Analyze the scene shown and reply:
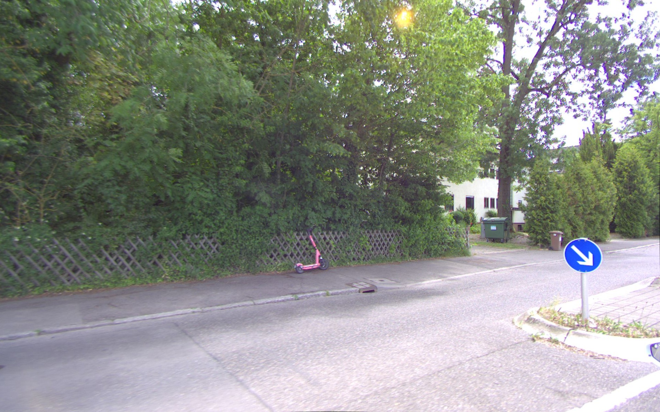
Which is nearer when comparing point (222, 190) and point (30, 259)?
point (30, 259)

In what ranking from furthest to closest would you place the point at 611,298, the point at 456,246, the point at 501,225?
1. the point at 501,225
2. the point at 456,246
3. the point at 611,298

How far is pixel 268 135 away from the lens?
10.7 m

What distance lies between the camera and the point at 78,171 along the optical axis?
6.70 m

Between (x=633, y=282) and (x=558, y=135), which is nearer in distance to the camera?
(x=633, y=282)

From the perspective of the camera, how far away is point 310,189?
33.3 ft

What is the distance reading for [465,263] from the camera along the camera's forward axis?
11.3m

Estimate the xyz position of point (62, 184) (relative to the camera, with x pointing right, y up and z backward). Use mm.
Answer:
(-5874, 505, -7347)

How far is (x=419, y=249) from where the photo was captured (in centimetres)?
1242

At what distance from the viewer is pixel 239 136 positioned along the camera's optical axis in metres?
8.59

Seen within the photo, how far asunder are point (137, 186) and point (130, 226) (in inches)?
33.5

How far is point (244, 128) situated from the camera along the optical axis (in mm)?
8394

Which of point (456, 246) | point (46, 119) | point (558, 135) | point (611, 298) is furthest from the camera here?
point (558, 135)

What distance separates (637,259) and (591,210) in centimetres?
1097

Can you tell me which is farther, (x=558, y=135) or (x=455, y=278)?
(x=558, y=135)

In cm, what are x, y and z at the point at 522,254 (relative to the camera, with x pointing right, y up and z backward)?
(768, -179, -1369)

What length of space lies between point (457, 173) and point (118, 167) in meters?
8.99

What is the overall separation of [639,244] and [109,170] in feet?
82.4

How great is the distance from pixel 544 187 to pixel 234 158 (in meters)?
16.6

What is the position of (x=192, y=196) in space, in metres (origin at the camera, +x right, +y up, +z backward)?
(-3.25, 0.27, -7.85)

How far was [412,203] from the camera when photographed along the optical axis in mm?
12149

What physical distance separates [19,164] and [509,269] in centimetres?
1267

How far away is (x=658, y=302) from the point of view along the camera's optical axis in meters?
5.68
